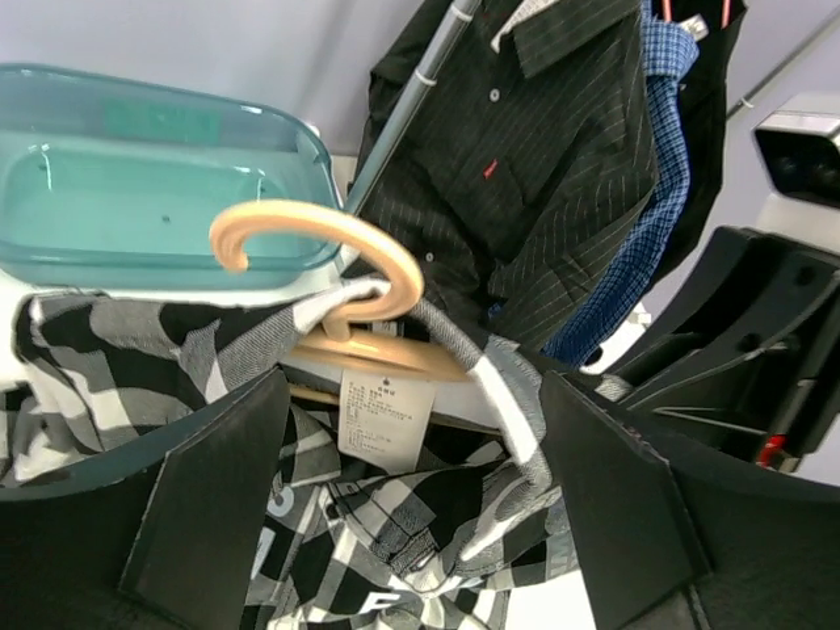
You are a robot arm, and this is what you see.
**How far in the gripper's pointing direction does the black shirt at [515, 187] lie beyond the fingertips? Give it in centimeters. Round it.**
39

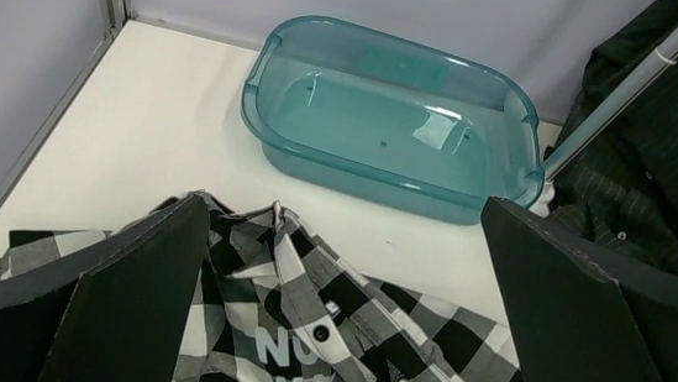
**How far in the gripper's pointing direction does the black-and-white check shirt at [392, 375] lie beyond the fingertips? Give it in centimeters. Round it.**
3

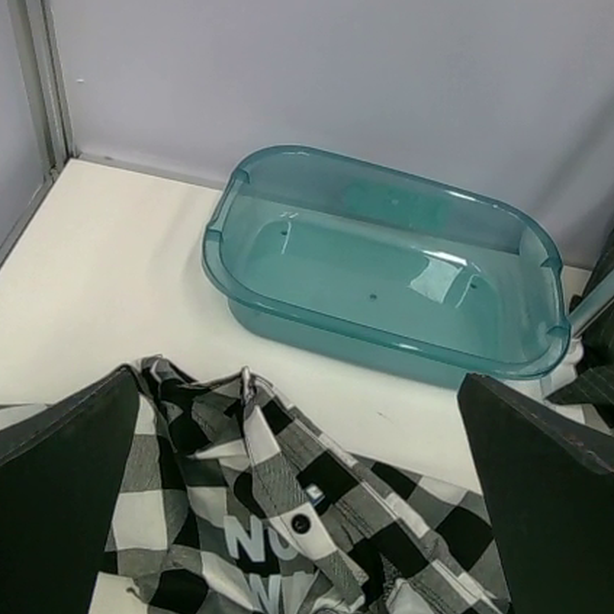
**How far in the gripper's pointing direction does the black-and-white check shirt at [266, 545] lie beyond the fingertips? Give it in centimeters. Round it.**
7

